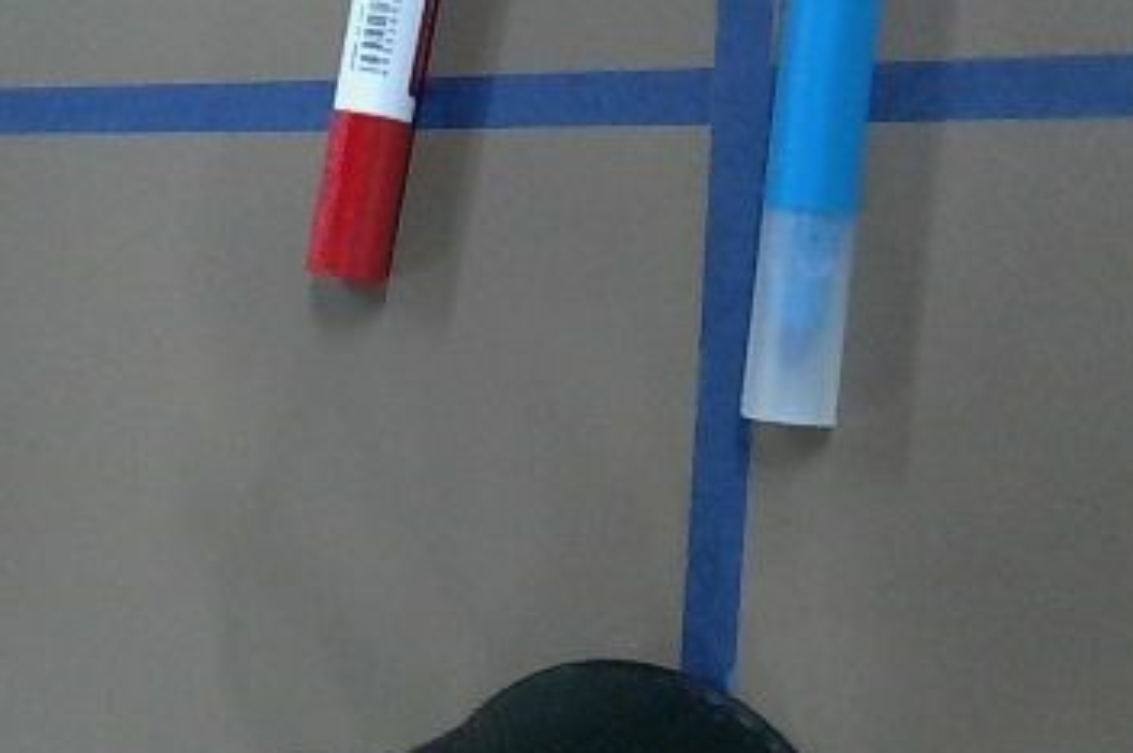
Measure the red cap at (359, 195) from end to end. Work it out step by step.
True size: about 3.0 cm
Edge pixels: (344, 279), (374, 118)
Apparent size = sqrt((374 - 344)^2 + (279 - 118)^2) = 164 px
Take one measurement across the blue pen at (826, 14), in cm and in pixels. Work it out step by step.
True size: about 1.4 cm
Edge pixels: (786, 10), (876, 20)
Apparent size = sqrt((876 - 786)^2 + (20 - 10)^2) = 91 px
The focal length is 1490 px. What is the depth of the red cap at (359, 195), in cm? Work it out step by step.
Depth = focal length * true size / apparent size = 1490 * 3.0 / 164 = 27.3 cm
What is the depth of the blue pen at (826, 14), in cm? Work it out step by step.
Depth = focal length * true size / apparent size = 1490 * 1.4 / 91 = 22.9 cm
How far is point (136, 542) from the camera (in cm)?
31.0
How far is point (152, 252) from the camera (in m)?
0.31
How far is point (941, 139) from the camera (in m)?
0.24
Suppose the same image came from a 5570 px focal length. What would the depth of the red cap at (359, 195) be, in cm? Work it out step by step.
Depth = focal length * true size / apparent size = 5570 * 3.0 / 164 = 101.9 cm
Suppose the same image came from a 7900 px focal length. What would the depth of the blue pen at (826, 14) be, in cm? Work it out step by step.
Depth = focal length * true size / apparent size = 7900 * 1.4 / 91 = 121.5 cm
